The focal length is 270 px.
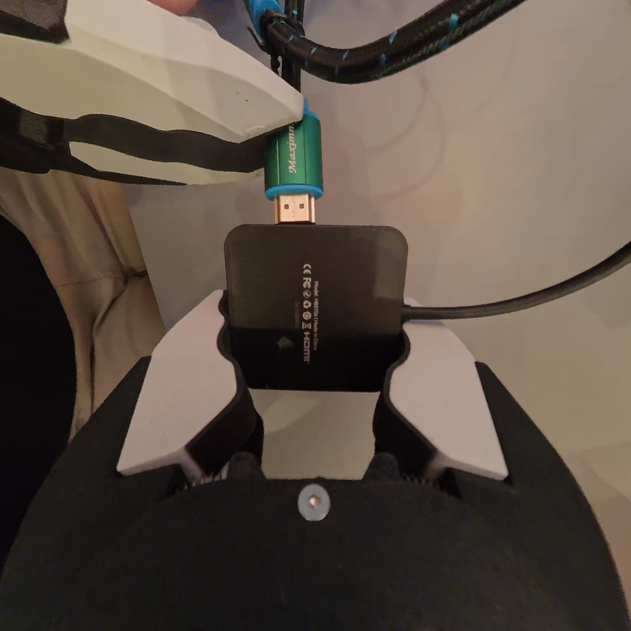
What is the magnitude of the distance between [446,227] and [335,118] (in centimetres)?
12.3

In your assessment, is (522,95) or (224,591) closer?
(224,591)

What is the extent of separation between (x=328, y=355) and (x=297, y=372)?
0.013 metres

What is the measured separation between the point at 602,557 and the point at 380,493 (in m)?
0.038

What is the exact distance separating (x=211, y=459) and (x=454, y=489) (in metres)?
0.055

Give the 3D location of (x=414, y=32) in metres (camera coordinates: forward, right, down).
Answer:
(0.064, 0.023, -0.066)

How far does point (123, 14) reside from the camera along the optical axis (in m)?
0.061

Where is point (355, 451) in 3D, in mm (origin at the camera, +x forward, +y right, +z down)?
(214, 31, 107)

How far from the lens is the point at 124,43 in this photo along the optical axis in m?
0.061

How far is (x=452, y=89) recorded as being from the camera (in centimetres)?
20.3

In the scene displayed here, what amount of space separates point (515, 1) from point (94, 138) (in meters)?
0.126

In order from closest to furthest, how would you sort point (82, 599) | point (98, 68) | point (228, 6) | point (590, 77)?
1. point (82, 599)
2. point (98, 68)
3. point (590, 77)
4. point (228, 6)

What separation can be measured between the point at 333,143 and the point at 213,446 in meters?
0.229

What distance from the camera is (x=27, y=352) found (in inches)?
8.35

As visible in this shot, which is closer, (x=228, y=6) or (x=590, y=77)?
(x=590, y=77)

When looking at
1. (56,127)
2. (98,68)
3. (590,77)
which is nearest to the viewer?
(98,68)

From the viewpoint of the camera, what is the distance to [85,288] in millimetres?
266

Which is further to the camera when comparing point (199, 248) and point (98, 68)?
point (199, 248)

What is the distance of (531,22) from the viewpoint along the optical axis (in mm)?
195

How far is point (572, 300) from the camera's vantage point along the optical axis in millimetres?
193

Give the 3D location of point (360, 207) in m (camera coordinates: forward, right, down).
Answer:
(0.213, 0.035, -0.084)

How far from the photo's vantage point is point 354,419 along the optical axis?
214 millimetres

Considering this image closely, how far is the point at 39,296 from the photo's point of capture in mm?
235
